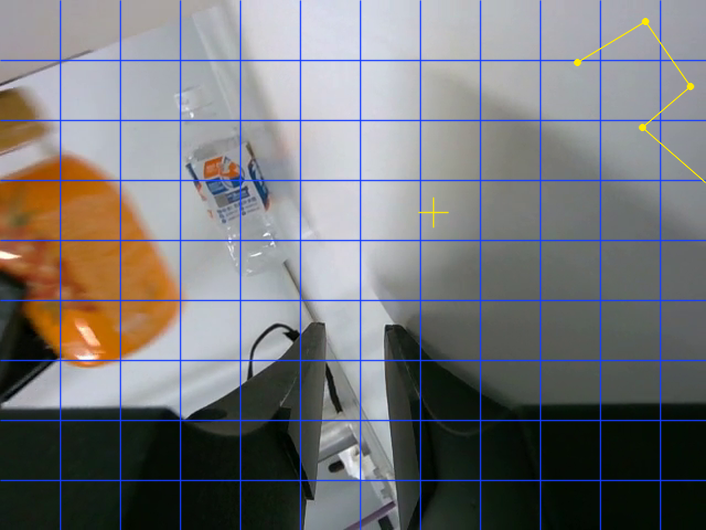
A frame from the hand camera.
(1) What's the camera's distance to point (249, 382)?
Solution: 9.5 cm or so.
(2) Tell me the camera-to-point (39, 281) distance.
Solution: About 18.3 cm.
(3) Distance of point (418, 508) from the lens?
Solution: Maybe 7.4 cm.
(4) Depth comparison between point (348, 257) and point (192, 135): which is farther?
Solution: The more distant is point (192, 135).
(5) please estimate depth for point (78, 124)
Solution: I'd say 55.1 cm.
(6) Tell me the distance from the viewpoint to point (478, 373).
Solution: 10.5 cm.
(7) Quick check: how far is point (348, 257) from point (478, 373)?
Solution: It's about 11.1 cm.
